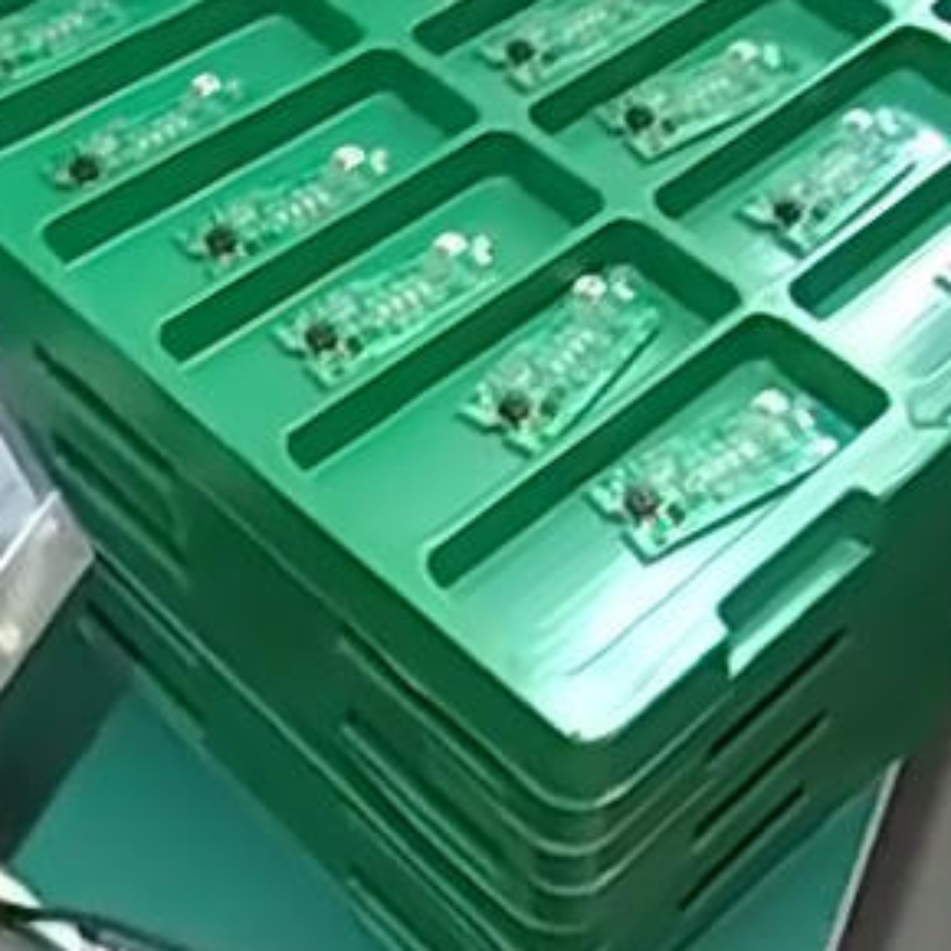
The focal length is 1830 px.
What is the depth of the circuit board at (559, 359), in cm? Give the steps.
Edges: (483, 432), (639, 277)
Real size ≈ 5.0 cm
Size in the image = √((639 − 483)² + (432 − 277)²) = 220 px
Depth = focal length × real size ÷ size in the image = 1830 × 5.0 ÷ 220 = 41.6 cm
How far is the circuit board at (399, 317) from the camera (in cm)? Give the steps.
Edges: (287, 356), (494, 244)
Real size ≈ 5.5 cm
Size in the image = √((494 − 287)² + (356 − 244)²) = 235 px
Depth = focal length × real size ÷ size in the image = 1830 × 5.5 ÷ 235 = 42.8 cm
